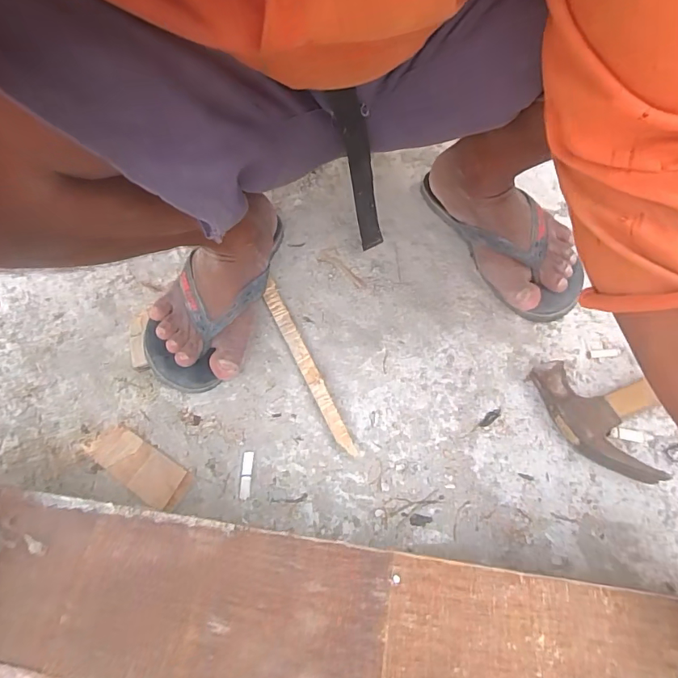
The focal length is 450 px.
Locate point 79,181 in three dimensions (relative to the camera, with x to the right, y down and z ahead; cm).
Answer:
(-10.7, -6.6, 18.7)

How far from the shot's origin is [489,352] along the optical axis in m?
0.460

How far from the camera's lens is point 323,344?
18.87 inches

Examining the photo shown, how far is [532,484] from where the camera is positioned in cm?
40.1

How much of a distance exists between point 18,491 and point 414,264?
41.7cm

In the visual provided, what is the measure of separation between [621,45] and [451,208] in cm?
32.6

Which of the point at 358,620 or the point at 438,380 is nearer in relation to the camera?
the point at 358,620

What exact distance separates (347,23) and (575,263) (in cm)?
38.6

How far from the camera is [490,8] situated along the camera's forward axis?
0.887 feet

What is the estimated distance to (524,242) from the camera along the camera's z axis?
464mm

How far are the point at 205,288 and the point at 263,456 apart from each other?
0.178m

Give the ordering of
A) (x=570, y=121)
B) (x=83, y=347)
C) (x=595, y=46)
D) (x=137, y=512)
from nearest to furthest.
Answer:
(x=595, y=46) < (x=570, y=121) < (x=137, y=512) < (x=83, y=347)

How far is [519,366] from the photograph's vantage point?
17.77 inches

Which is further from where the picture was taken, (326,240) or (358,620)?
(326,240)

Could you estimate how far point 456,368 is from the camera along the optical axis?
455 millimetres

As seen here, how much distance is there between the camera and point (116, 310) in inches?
20.42

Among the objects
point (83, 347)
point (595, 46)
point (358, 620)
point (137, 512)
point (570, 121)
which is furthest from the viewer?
point (83, 347)

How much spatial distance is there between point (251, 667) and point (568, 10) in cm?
38.1

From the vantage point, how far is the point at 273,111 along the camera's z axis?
0.282m

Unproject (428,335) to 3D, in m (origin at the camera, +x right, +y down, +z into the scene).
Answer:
(0.095, -0.004, 0.472)

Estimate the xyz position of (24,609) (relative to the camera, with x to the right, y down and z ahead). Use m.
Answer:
(-0.194, 0.167, 0.288)

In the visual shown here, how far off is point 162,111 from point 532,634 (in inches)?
13.85

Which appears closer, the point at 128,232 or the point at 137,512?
the point at 128,232
